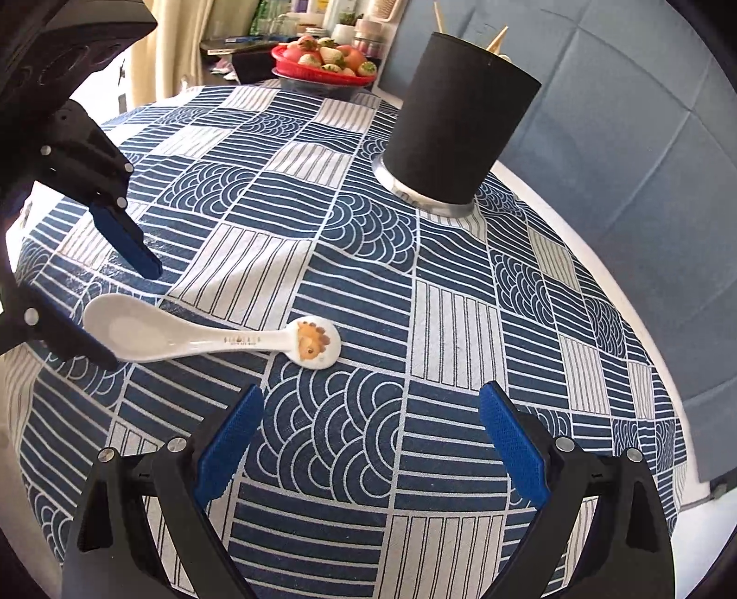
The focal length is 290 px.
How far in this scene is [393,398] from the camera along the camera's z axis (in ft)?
0.483

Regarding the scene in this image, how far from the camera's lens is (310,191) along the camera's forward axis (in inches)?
8.91

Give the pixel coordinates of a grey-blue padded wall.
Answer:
(646, 138)

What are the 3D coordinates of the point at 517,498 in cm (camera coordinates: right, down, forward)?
(9.2, 12.2, 12.6)

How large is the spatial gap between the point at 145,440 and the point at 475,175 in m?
0.312

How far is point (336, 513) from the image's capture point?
105mm

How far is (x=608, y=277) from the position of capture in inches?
12.83

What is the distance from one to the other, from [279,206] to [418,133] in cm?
13.5

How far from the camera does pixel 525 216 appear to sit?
313 millimetres

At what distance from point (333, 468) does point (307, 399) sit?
0.038m

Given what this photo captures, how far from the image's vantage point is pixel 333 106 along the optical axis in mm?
340

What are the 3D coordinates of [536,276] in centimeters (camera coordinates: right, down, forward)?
(17.3, -2.5, 25.7)

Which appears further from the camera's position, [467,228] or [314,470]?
[467,228]

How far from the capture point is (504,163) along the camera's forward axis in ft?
1.371

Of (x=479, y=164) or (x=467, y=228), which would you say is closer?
(x=479, y=164)

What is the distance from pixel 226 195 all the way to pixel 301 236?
0.080m

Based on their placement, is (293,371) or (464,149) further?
(464,149)

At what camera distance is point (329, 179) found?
9.65 inches
